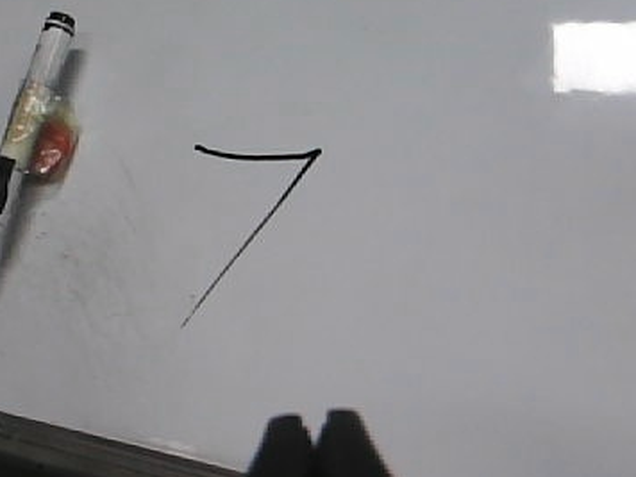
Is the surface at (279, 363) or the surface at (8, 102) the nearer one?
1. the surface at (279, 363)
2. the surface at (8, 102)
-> 1. the surface at (279, 363)
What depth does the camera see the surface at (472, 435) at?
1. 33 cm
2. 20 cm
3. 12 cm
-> 1. 33 cm
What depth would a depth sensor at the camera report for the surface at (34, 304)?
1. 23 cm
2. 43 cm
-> 2. 43 cm
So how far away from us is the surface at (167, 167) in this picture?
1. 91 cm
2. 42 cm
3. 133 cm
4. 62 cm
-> 2. 42 cm
